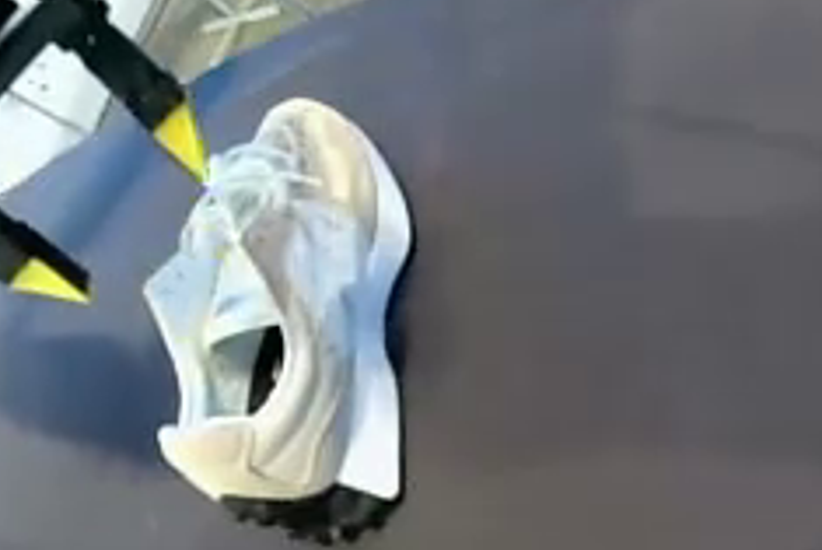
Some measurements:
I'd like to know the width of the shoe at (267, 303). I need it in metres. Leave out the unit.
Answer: 0.135
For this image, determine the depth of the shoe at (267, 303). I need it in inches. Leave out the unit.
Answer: 14.9
